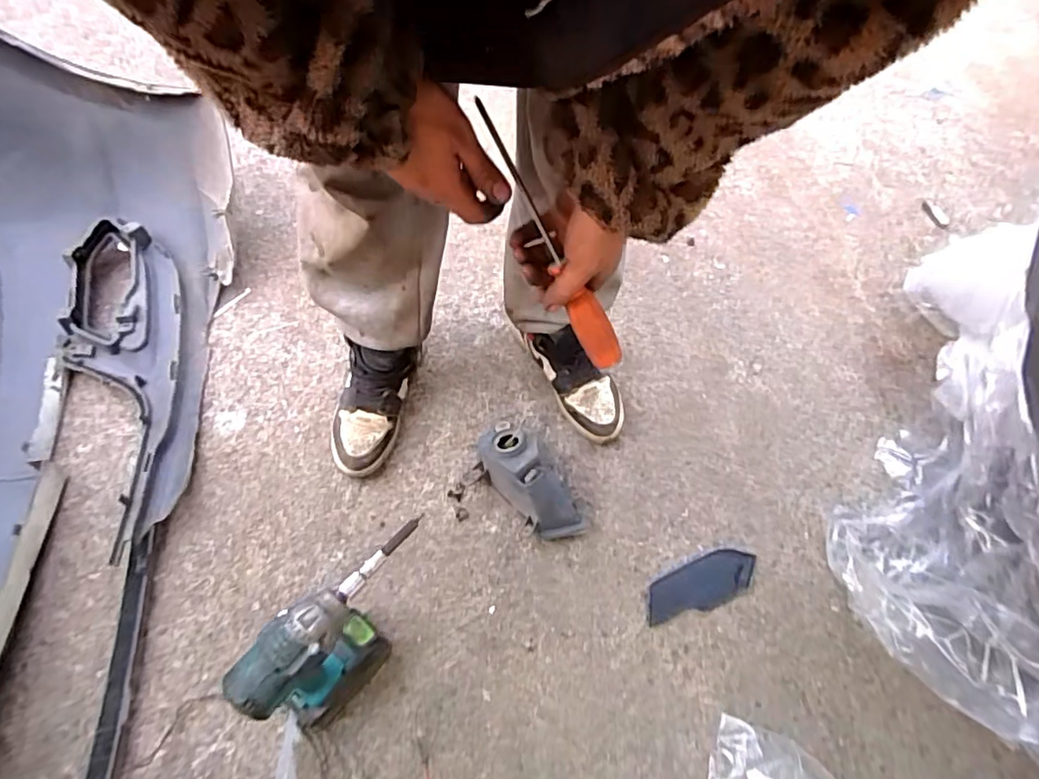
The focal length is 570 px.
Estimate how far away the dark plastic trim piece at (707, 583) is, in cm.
84.0
